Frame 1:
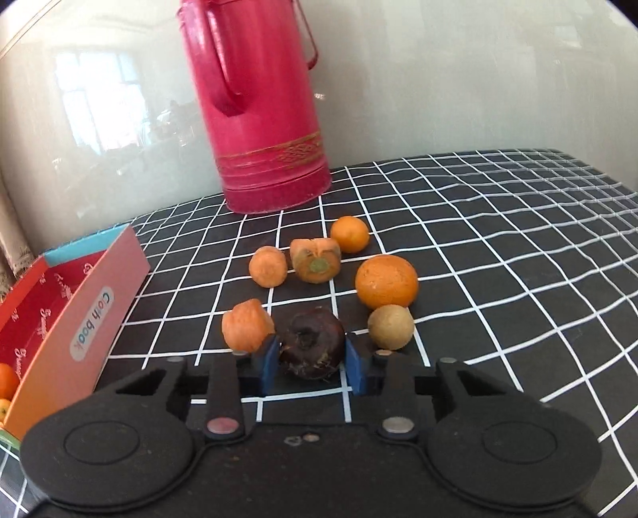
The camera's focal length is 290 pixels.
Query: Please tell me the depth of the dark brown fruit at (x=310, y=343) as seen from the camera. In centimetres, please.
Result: Around 12.9 centimetres.
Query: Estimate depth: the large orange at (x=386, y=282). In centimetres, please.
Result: That's 16.8 centimetres.
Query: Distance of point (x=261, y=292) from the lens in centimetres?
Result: The depth is 22.7 centimetres.
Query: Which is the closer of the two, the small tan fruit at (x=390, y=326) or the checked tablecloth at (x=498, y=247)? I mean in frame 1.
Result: Should be the small tan fruit.
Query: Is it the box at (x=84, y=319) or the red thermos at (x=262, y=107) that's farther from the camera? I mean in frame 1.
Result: That's the red thermos.
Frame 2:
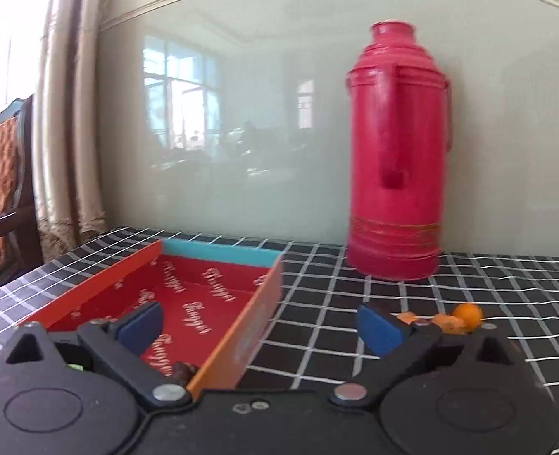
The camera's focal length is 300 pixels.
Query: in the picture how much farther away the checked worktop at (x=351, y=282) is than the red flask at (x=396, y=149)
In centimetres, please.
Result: by 6.1 centimetres
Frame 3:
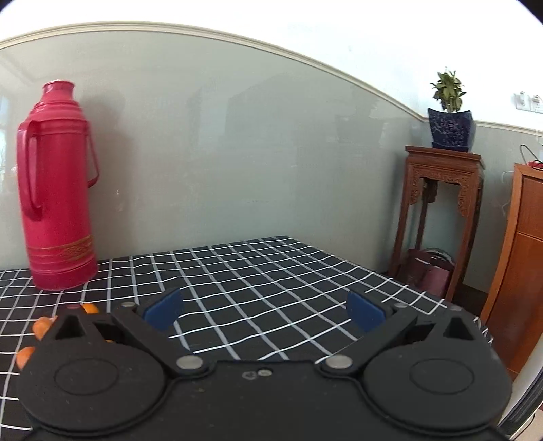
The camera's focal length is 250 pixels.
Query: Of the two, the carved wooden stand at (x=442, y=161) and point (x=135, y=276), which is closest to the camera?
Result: Pretty sure it's point (x=135, y=276).
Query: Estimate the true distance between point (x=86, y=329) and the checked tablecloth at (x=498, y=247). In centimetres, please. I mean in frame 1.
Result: Estimated: 33.6 centimetres.
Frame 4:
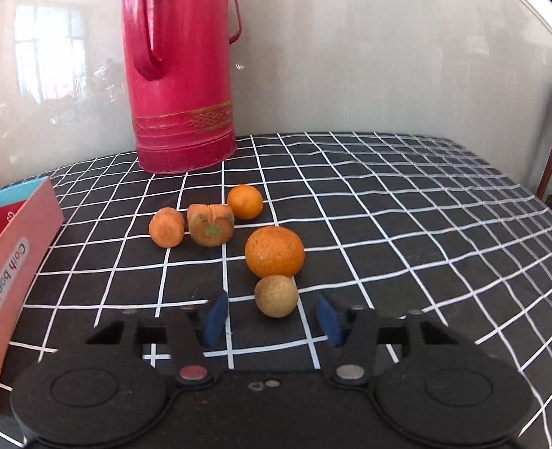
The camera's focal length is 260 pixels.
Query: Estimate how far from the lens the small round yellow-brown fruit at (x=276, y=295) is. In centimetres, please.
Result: The small round yellow-brown fruit at (x=276, y=295) sits about 14.7 centimetres away.
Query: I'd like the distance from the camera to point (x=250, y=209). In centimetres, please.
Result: Approximately 22.4 centimetres.
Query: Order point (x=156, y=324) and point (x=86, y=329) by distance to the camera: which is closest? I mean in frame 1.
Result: Point (x=86, y=329) is closest.
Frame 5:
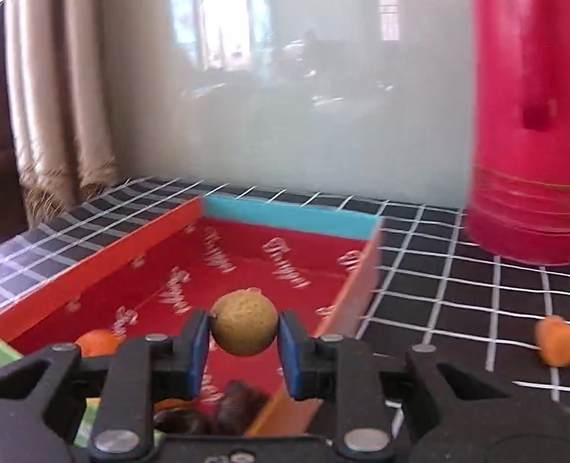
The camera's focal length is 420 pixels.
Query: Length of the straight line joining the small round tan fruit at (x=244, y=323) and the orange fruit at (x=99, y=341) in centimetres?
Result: Somewhere around 13.1 centimetres.
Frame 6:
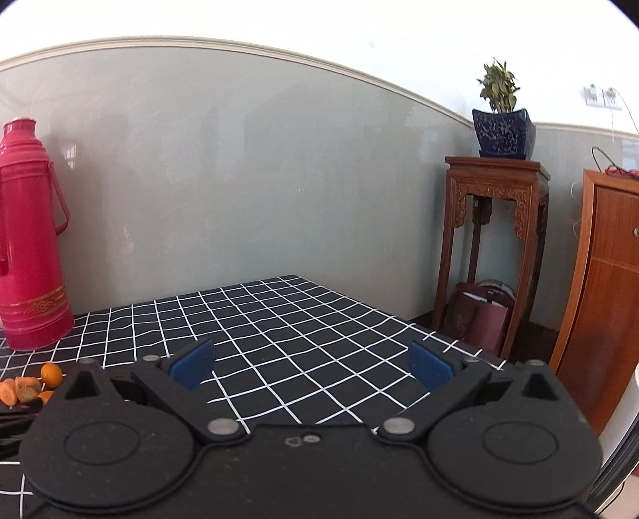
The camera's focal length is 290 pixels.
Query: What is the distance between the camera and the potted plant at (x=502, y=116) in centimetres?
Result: I'd say 66.3 centimetres.
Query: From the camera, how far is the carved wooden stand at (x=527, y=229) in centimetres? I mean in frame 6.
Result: Roughly 65.1 centimetres from the viewpoint.
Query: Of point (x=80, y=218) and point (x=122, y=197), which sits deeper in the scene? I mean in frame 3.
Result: My answer is point (x=122, y=197).
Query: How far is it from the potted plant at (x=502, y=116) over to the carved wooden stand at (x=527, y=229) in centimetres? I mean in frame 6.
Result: Somewhere around 35.1 centimetres.
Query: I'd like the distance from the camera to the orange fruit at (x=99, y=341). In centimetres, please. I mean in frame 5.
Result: 21.3 centimetres from the camera.
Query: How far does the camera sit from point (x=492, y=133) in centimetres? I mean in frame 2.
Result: It's 43.0 centimetres away.
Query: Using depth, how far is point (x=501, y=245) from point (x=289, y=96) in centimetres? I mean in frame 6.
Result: Around 96.0 centimetres, point to point.
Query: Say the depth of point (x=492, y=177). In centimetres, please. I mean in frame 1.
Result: Maybe 33.3 centimetres.
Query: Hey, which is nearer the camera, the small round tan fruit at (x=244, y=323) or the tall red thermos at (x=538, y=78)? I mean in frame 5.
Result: The small round tan fruit.
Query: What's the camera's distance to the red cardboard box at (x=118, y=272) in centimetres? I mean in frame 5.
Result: Looks like 29.1 centimetres.
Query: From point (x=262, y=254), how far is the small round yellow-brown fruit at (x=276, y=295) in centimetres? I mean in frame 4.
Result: Roughly 2.8 centimetres.
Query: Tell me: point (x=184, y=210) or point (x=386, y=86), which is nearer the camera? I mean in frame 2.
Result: Point (x=386, y=86) is nearer.
